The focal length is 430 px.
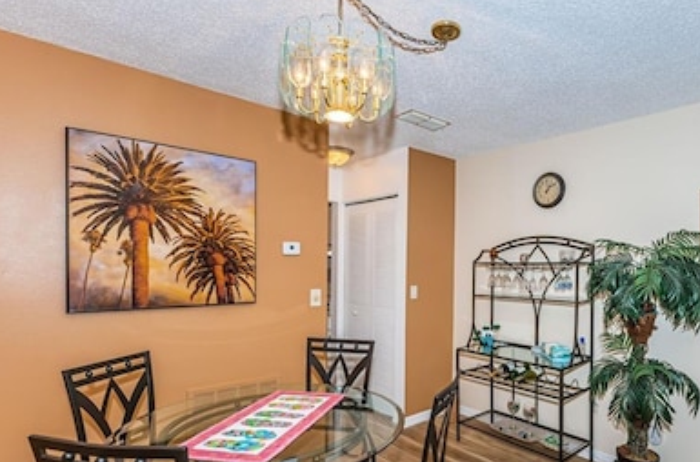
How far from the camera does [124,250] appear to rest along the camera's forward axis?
271 cm

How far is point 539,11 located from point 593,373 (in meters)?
2.28

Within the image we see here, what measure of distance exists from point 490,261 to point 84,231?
9.86 ft

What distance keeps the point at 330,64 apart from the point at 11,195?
6.01 ft

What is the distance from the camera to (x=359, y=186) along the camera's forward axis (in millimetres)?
4580

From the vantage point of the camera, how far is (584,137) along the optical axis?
3.19 meters

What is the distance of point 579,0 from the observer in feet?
5.61

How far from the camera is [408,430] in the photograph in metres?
3.68

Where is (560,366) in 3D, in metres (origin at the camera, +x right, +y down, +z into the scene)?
(1.54, 0.99, 2.78)

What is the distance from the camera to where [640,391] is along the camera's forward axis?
2255 millimetres

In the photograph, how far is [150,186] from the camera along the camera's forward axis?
9.21 ft

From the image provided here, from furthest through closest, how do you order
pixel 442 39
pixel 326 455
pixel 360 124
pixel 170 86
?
pixel 360 124, pixel 170 86, pixel 442 39, pixel 326 455

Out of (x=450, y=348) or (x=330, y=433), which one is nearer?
(x=330, y=433)

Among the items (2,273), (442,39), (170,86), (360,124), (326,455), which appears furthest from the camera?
(360,124)

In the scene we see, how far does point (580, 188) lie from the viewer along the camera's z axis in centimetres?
318

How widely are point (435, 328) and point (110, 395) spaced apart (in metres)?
2.62

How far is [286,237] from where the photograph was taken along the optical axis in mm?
3276

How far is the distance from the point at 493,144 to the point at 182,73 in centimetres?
244

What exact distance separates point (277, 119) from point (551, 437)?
326cm

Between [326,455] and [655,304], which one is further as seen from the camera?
[655,304]

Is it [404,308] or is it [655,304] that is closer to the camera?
[655,304]

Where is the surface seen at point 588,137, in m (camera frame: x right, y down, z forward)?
(1.92, -0.74, 3.16)

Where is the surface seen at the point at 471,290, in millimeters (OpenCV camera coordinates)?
(1233, 592, 4010)
